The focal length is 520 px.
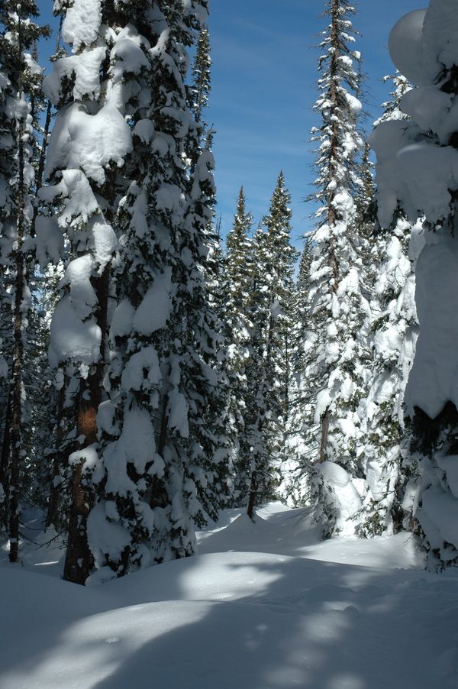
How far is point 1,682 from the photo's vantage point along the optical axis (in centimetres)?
402

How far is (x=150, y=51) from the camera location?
30.9 feet

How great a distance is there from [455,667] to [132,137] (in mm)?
8860

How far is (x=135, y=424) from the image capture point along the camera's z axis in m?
9.73

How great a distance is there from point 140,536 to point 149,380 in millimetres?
2864

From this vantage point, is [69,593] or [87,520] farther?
[87,520]

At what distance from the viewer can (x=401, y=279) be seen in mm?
15328

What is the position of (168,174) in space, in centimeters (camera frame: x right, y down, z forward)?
(-117, -326, 1003)

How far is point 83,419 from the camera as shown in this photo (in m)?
8.80

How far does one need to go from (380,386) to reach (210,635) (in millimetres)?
12539

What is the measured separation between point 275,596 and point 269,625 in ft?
5.46

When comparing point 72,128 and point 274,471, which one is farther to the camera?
point 274,471

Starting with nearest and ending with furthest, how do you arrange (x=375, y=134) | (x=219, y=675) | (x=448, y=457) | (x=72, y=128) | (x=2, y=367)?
(x=219, y=675)
(x=448, y=457)
(x=375, y=134)
(x=72, y=128)
(x=2, y=367)

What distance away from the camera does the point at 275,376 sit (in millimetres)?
31156

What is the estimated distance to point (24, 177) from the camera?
16.2m

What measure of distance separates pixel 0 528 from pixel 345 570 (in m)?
17.1

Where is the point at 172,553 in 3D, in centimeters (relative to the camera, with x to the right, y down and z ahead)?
(-118, 440, 1101)

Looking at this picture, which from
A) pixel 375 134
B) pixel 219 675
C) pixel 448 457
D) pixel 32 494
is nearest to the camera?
pixel 219 675

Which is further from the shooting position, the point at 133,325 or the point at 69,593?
the point at 133,325

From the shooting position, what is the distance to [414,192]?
4.95 m

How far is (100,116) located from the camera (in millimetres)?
8211

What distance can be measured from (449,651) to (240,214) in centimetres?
3088

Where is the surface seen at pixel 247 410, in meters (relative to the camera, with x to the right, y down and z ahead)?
(1.23, 4.35, 34.34)
